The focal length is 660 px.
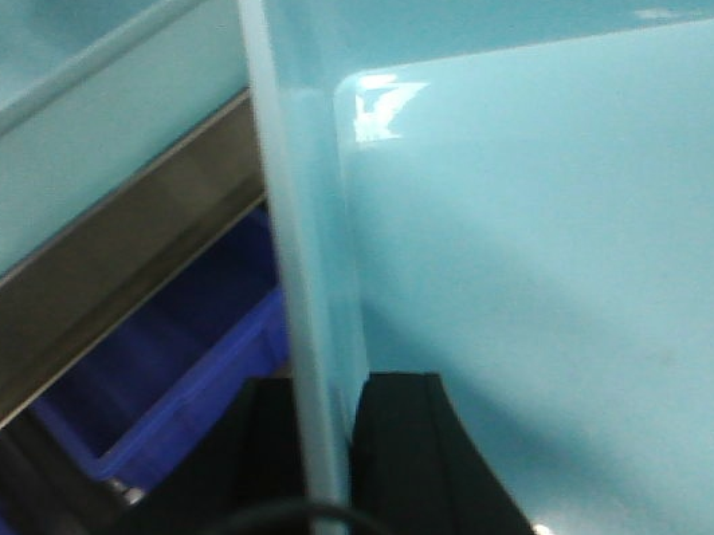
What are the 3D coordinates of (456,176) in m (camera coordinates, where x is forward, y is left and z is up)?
(0.185, -0.027, 0.025)

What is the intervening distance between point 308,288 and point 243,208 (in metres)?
0.27

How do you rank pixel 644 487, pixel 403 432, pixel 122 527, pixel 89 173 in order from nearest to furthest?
pixel 122 527, pixel 403 432, pixel 644 487, pixel 89 173

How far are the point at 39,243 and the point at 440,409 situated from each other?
0.23 m

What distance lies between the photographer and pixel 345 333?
0.15 meters

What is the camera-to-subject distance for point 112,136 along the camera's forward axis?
0.27 m

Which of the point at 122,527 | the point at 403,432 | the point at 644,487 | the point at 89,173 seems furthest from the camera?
the point at 89,173

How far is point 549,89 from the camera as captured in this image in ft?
0.62

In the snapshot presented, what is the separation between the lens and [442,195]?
18.4 centimetres

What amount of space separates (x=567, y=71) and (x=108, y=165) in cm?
18.7

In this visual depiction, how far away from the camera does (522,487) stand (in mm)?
161

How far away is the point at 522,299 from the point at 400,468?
104mm

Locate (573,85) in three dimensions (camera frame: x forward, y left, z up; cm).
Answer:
(19.0, -6.1, 5.2)

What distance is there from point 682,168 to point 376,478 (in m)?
0.14

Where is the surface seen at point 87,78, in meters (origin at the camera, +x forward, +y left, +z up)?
(0.233, 0.096, 0.068)

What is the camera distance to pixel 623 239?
17.6 centimetres

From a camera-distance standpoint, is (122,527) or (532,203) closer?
(122,527)

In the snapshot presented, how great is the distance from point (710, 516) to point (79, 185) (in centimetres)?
24.3

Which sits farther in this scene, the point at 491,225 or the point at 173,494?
the point at 491,225

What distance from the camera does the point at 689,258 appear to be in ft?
0.56

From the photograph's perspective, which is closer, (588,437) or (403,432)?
(403,432)

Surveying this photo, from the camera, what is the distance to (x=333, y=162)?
6.78 inches

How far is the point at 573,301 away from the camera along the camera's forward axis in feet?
0.57
